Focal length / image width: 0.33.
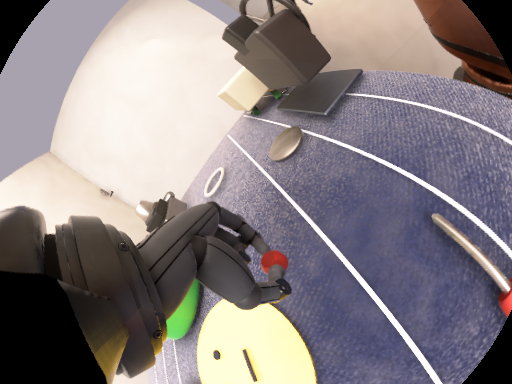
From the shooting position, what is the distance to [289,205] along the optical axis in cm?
26.2

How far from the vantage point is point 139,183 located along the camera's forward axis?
1.514 meters

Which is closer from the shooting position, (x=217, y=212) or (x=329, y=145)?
(x=217, y=212)

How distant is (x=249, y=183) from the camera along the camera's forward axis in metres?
0.390

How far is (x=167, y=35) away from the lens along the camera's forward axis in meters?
0.924

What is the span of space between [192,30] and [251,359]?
6.535 feet

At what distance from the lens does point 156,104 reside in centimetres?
123.4

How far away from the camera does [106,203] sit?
1.289m

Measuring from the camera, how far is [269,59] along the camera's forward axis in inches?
9.71

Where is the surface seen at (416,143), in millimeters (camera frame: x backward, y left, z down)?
(-135, -197, -59)

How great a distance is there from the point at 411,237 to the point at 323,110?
0.856 ft

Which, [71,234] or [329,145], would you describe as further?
[329,145]

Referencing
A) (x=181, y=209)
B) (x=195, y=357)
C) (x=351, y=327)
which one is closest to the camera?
(x=351, y=327)

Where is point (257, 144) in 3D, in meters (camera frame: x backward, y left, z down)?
(-0.464, -0.004, -0.133)

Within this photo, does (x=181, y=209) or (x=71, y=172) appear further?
(x=71, y=172)

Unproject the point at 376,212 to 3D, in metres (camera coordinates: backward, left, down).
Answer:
(-0.152, -0.132, 0.022)

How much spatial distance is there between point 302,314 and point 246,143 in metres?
0.488

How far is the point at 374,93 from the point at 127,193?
6.868 feet

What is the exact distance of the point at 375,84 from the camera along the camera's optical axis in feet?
0.723

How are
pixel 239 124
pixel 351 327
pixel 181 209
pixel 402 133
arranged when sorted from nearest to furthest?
1. pixel 351 327
2. pixel 402 133
3. pixel 181 209
4. pixel 239 124

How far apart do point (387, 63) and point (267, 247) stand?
167.6 cm

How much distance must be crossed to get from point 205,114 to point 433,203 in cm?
166.5

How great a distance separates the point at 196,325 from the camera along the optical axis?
274mm
